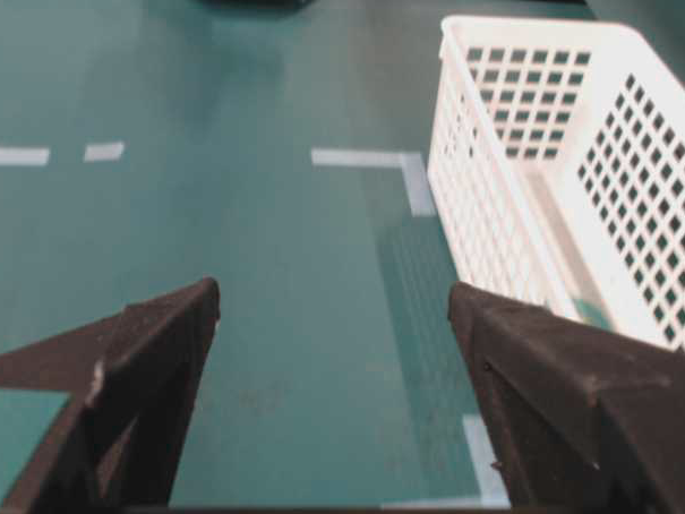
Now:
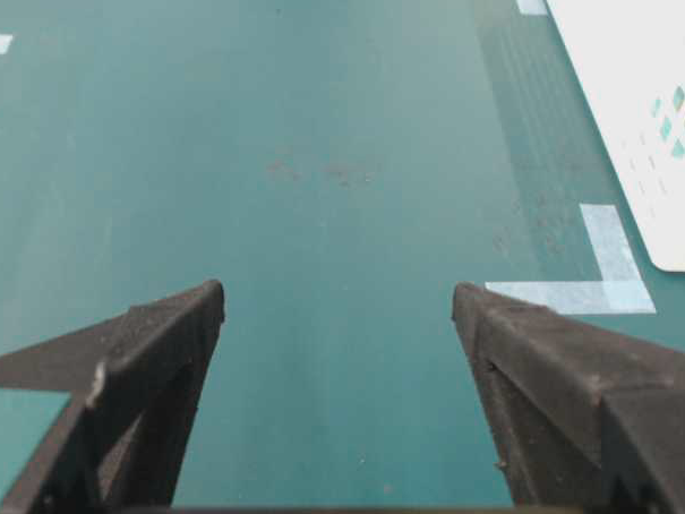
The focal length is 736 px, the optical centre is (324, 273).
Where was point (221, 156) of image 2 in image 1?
hidden
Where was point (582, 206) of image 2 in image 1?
[464, 421]
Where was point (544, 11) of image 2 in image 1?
[433, 211]
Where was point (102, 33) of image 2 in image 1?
[31, 260]
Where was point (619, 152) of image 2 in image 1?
hidden
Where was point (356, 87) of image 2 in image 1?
[265, 306]
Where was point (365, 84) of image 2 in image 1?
[273, 302]
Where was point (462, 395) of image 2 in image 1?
out of view
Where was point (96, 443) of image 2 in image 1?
on the gripper
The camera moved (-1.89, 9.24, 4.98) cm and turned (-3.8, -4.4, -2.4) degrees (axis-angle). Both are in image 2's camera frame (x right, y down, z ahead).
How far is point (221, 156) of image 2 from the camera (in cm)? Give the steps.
In image 1: hidden, so can't triangulate
Depth by eye ~ 36.3 cm
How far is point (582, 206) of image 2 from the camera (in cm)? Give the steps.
In image 1: (464, 421)
Lens distortion: small
Corrected for the turn = (464, 421) rotated by (3.8, 4.4, 2.4) degrees = (516, 380)
Disparity in y = 380 - 206 = 174 px
Pixels from centre = 380 - 273 = 107 px
Depth = (focal length * move down - pixels from centre * move ahead) / disparity = (736 * 9.24 - 107 * 4.98) / 174 = (6800.64 - 532.86) / 174 = 6267.78 / 174 = 36.0 cm
